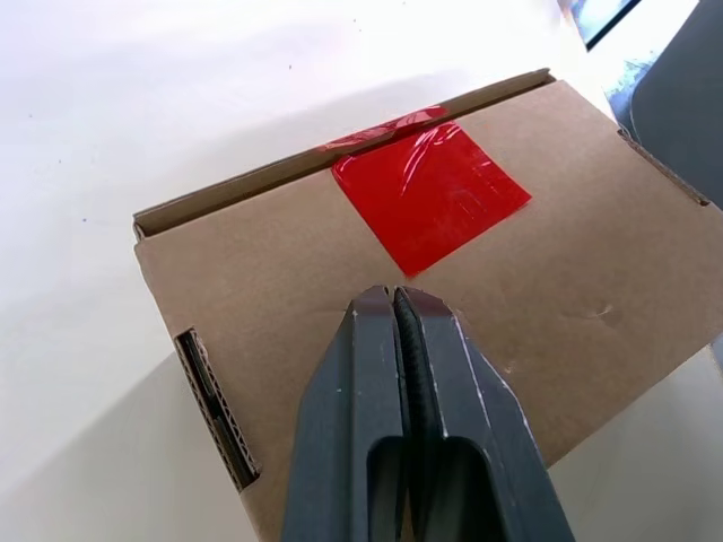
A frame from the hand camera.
**Question:** Roughly how far is the tape @ (429, 195) from the surface at (689, 210) in the actual scene, in centimetres? Answer in JSON.
**Answer:** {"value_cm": 7.9}

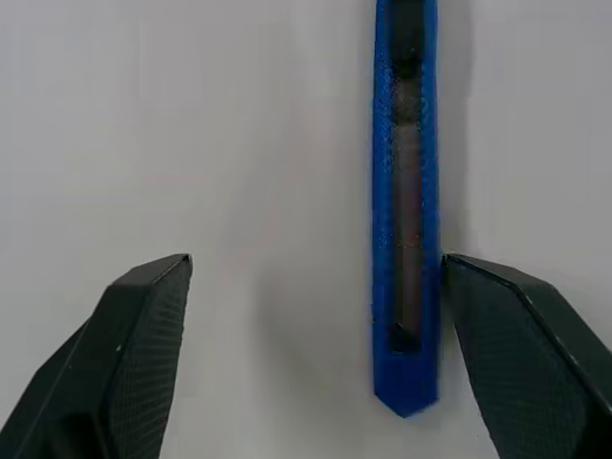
**Question:** Roughly how far is the slim dark-blue cutter @ (404, 182) from the surface at (377, 51) in the actual scene, in centimetres? Answer in JSON.
**Answer:** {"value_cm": 3.2}

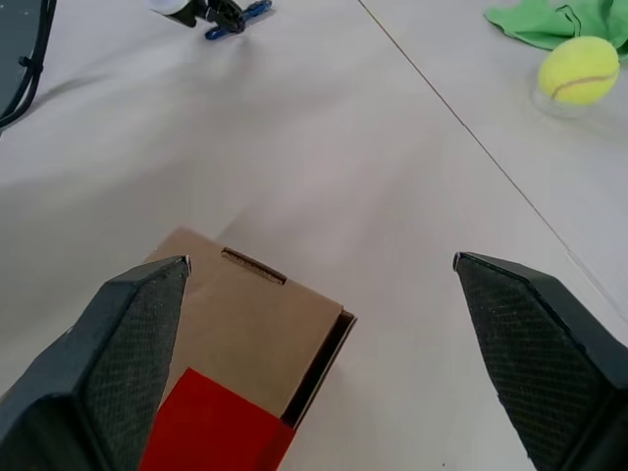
**Question:** Roughly how far is the tape @ (212, 432) from the surface at (574, 409) in the actual scene, in centimetres? Answer in JSON.
**Answer:** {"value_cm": 10.2}

